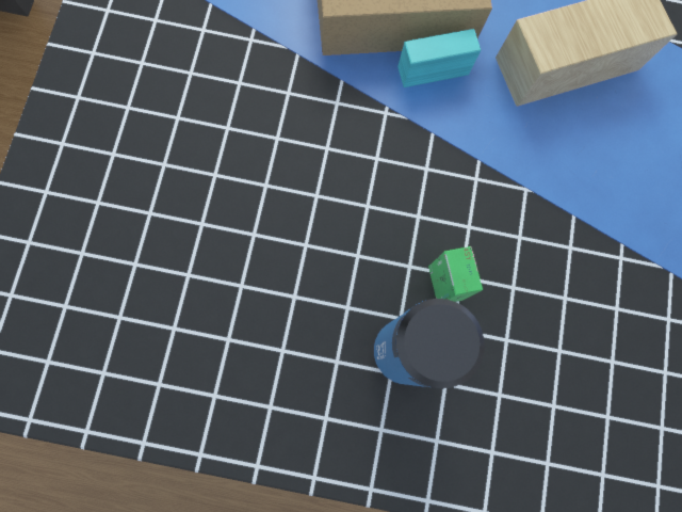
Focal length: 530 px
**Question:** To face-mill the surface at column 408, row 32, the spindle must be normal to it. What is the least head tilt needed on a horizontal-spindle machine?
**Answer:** approx. 0 deg

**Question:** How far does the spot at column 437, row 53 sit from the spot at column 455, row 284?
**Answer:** approx. 0.204 meters

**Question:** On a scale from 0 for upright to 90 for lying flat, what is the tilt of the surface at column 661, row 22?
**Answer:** approx. 90 deg

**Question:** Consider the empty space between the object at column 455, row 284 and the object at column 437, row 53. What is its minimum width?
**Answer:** approx. 0.168 meters

